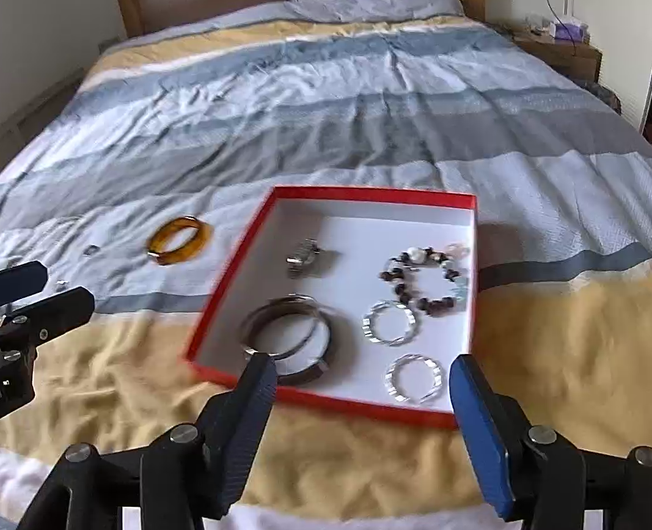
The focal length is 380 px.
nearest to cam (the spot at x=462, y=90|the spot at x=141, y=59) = the spot at x=462, y=90
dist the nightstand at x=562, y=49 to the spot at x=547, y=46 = 7.8 cm
